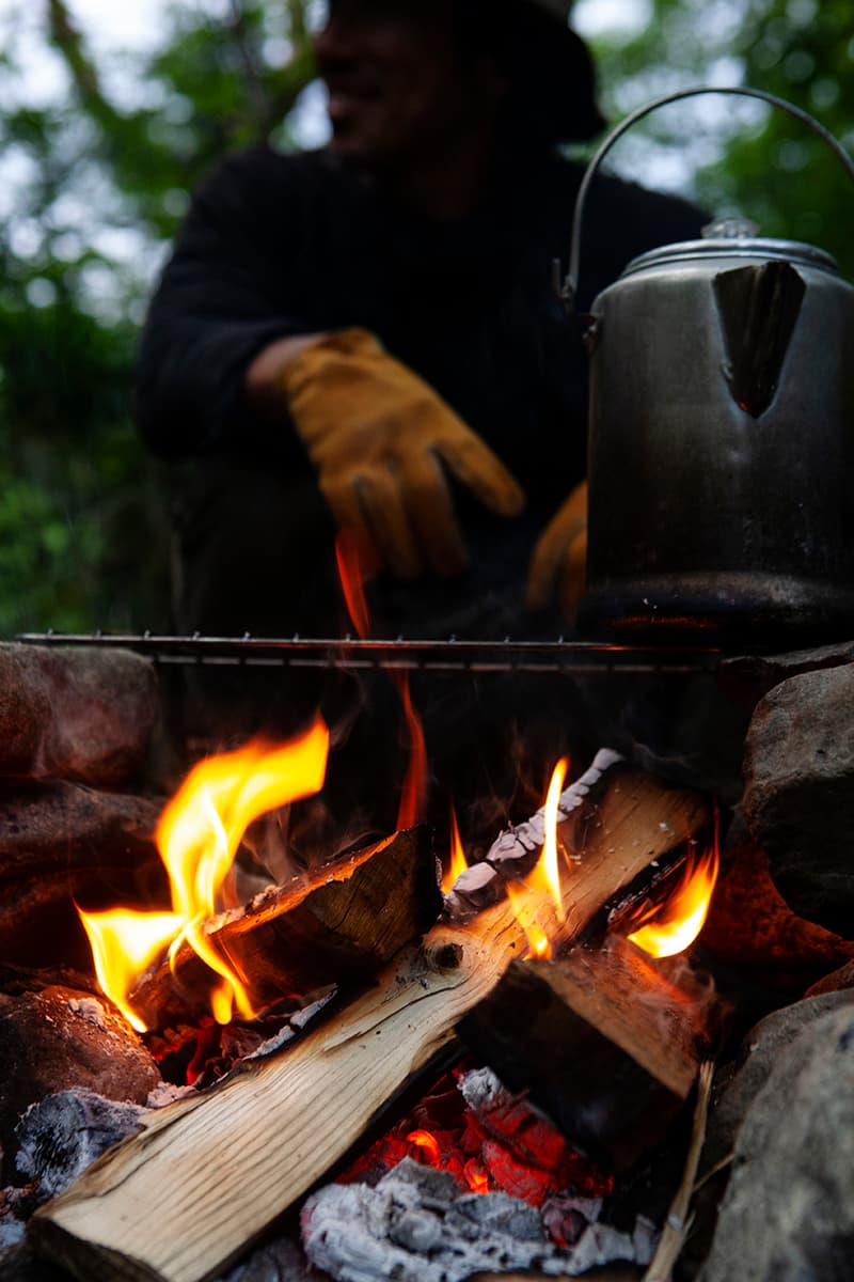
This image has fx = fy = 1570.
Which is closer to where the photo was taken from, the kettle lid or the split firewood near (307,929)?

The split firewood

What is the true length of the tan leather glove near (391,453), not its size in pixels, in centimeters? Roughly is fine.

~22 cm

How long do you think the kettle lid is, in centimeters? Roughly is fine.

~14 cm

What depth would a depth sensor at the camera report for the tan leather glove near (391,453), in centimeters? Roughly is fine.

~127 cm

